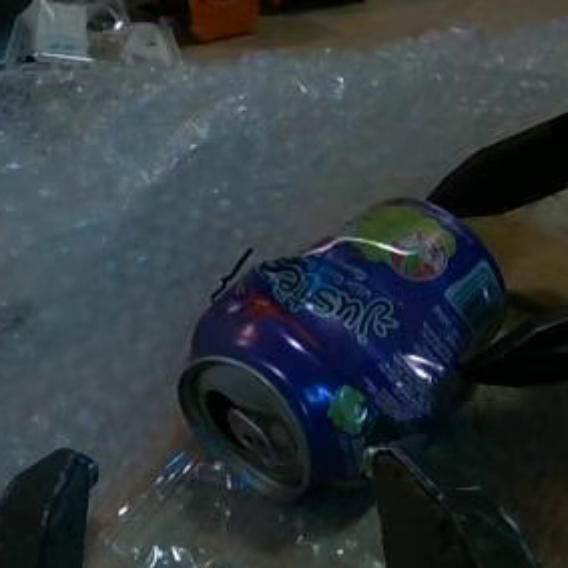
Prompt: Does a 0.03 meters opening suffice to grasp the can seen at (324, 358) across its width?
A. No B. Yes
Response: A. No

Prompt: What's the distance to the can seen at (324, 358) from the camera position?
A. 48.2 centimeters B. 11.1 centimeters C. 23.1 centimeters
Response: C. 23.1 centimeters

